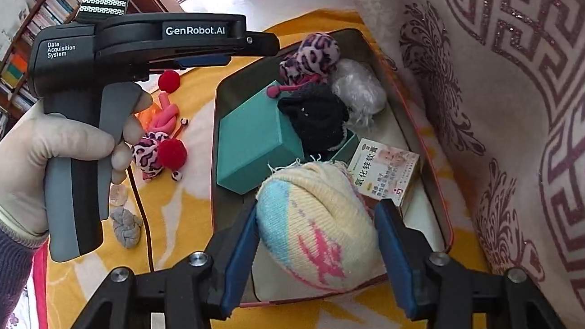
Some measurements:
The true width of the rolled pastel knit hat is 4.4 centimeters.
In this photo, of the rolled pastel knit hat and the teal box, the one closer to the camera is the rolled pastel knit hat.
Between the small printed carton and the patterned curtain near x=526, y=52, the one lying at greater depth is the small printed carton.
